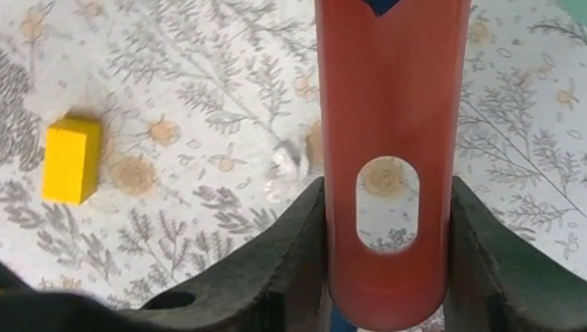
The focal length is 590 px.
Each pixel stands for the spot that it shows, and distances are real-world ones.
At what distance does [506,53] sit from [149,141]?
25.1 centimetres

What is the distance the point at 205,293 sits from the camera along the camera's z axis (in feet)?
0.264

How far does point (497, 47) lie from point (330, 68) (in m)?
0.315

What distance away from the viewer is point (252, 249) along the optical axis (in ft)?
0.320

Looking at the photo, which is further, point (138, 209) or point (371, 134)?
point (138, 209)

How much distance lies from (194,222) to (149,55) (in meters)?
0.121

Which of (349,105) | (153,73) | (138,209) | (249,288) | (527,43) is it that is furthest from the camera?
(138,209)

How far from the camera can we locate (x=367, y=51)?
0.100 m

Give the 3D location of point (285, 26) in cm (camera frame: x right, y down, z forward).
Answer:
(-0.5, -9.3, 39.1)

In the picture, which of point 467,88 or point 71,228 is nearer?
point 467,88

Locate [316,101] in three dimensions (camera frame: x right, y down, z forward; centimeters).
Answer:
(1.7, -4.4, 40.5)

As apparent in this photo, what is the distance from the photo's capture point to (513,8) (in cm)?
37.3

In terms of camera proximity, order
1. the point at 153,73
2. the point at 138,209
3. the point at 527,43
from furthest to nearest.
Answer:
the point at 138,209
the point at 153,73
the point at 527,43

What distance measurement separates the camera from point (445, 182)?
0.374 ft

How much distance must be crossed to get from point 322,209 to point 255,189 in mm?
310

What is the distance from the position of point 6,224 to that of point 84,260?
0.188 ft

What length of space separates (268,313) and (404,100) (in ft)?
0.169

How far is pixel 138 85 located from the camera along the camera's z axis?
16.25 inches

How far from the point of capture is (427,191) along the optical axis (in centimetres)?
11.5

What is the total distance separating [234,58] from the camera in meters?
0.401

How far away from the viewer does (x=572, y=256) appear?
426mm

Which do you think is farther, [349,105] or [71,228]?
[71,228]

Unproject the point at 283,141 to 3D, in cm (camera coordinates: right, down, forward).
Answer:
(-0.5, -1.8, 41.6)
